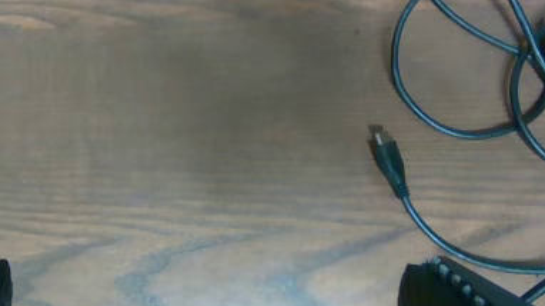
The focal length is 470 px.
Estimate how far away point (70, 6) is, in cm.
41.4
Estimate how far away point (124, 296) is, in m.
0.34
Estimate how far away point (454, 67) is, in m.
0.38
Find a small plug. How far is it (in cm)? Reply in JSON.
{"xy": [387, 155], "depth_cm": 35.0}
